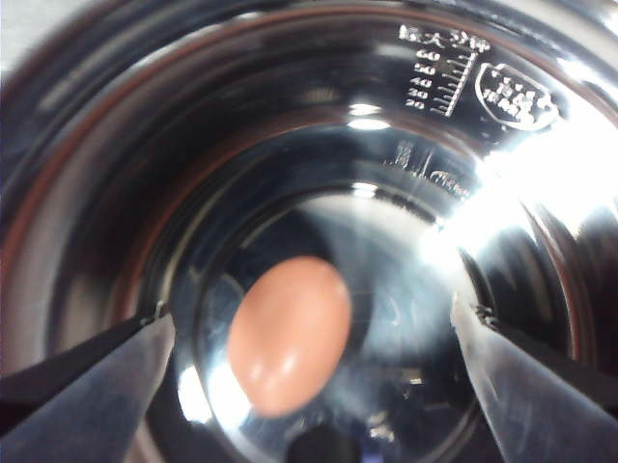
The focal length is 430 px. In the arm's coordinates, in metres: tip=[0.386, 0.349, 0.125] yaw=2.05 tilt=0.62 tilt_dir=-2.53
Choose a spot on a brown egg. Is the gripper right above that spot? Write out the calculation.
Brown egg: pixel (291, 323)
Going straight down, the gripper lands at: (320, 316)
Offset right in the image ≈ -0.010 m
Offset up in the image ≈ -0.003 m
Image right, in the arm's axes = (cos(yaw), sin(yaw)) = (cos(2.05), sin(2.05)) = (-0.461, 0.887)
Image up, in the arm's axes = (-sin(yaw), cos(yaw)) = (-0.887, -0.461)
Move = offset right * image right + offset up * image up = -0.010 * (-0.461, 0.887) + (-0.003) * (-0.887, -0.461) = (0.007, -0.007) m
Goal = tip + move = (0.386, 0.349) + (0.007, -0.007) = (0.393, 0.342) m
Length of the move = sqrt(0.007^2 + (-0.007)^2) = 0.010 m
Lined up (within 0.02 m)? 0.010 < 0.02, so yes
